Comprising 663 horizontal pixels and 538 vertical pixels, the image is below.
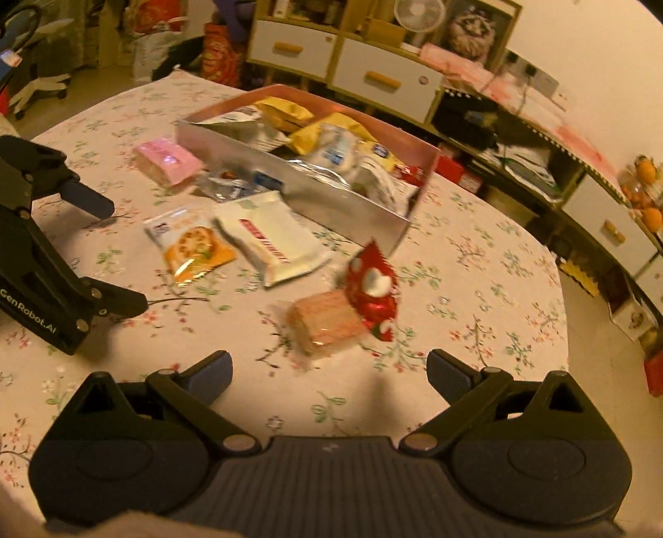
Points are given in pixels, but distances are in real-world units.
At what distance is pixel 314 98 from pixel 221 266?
0.986ft

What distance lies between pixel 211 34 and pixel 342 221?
1.42 m

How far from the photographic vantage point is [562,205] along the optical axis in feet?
2.66

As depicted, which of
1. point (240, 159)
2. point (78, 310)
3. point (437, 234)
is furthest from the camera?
point (437, 234)

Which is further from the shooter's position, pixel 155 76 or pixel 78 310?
pixel 155 76

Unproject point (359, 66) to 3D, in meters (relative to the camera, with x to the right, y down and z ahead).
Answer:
(0.108, -0.741, 0.879)

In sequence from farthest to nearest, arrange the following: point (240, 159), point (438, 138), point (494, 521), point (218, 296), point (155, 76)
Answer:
point (155, 76)
point (438, 138)
point (240, 159)
point (218, 296)
point (494, 521)

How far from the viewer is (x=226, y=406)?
160 mm

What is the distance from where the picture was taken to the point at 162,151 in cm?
26.0

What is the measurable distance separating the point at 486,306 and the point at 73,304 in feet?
1.04

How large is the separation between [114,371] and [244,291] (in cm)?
10.7

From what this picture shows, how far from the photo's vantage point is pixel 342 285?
0.24 metres

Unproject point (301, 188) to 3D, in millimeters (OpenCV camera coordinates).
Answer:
(-24, -79, 258)

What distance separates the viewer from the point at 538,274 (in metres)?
0.33

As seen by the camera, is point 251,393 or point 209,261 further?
point 209,261

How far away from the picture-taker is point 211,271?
215 millimetres

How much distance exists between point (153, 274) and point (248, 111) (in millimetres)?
177

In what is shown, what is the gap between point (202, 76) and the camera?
3.888 feet

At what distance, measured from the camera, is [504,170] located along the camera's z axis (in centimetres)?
86.1

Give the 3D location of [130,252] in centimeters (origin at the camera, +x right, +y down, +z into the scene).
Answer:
(-15.8, -2.2, 20.9)

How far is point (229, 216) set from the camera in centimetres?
23.6

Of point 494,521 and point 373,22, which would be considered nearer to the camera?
point 494,521

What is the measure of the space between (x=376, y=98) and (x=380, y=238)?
3.017ft
